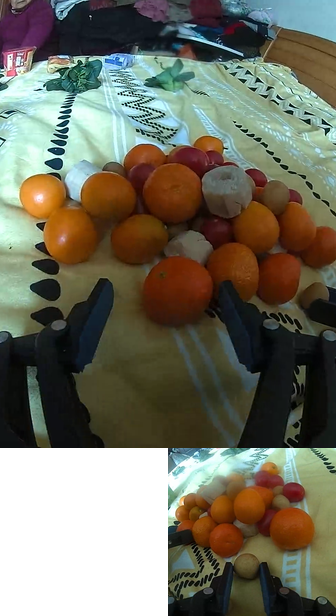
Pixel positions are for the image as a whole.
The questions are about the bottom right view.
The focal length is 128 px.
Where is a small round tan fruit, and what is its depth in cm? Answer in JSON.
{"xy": [246, 568], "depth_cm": 11.1}
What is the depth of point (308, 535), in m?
0.103
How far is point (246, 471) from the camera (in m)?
0.269
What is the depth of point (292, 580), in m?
0.097
